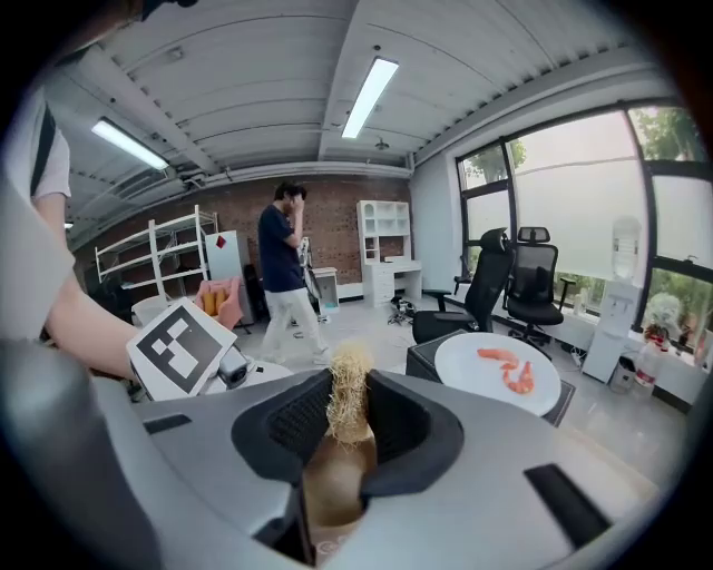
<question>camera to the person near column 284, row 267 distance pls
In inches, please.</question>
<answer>That's 47.3 in.</answer>
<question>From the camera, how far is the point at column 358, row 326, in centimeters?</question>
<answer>Its depth is about 235.5 cm.</answer>
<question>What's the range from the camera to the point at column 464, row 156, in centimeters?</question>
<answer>204.8 cm.</answer>
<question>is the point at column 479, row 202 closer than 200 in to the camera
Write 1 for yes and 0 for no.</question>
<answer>1</answer>
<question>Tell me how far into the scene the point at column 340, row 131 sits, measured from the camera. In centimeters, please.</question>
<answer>Roughly 194.7 cm.</answer>
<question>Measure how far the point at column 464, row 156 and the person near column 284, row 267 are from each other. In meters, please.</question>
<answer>About 3.212 m apart.</answer>
